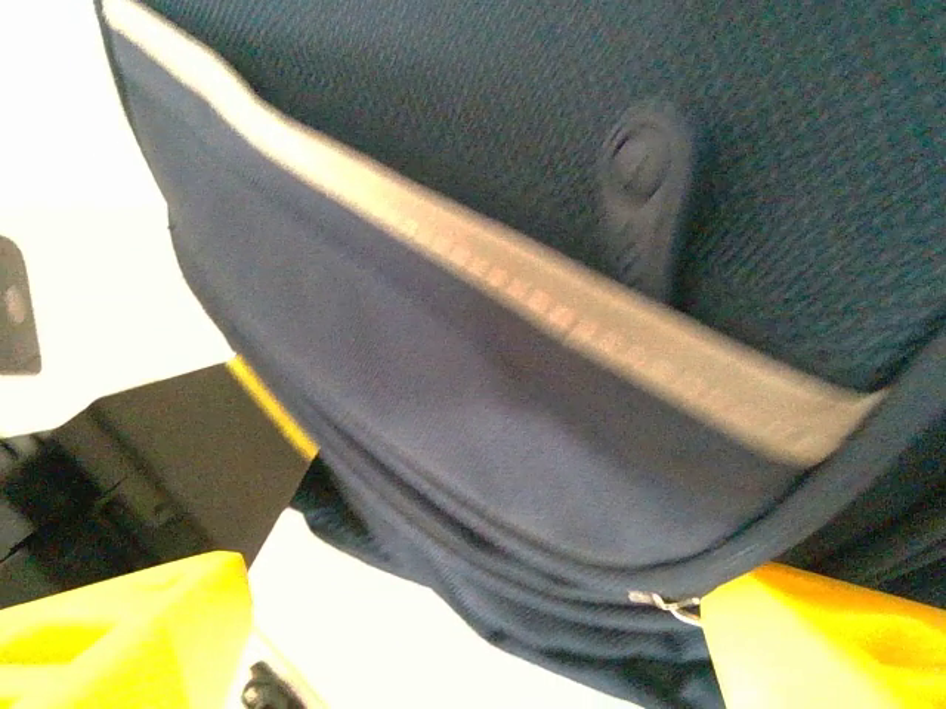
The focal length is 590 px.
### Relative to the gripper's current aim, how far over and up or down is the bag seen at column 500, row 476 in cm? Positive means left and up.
(-0.4, 1.4)

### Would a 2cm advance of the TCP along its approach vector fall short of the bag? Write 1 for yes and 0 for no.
0

